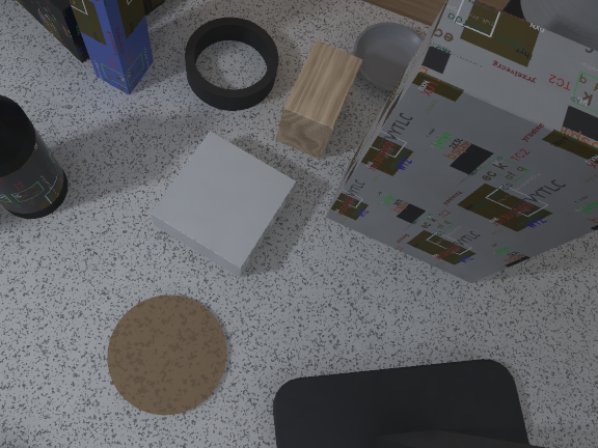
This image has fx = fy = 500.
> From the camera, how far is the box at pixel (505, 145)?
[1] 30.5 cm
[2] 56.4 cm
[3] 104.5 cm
[1]
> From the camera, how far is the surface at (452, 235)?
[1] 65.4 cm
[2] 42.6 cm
[2]
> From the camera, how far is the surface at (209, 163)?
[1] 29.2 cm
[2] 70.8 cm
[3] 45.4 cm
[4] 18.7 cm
[3]
